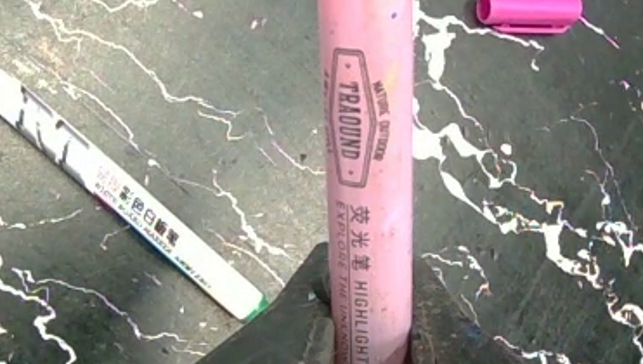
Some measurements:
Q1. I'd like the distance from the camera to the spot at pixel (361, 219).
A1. around 9.3 centimetres

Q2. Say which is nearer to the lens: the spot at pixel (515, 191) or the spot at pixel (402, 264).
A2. the spot at pixel (402, 264)

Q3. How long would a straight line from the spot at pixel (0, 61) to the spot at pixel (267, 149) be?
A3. around 7.9 centimetres

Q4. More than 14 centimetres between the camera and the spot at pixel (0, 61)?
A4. yes

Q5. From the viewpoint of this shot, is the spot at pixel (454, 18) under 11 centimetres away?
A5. no

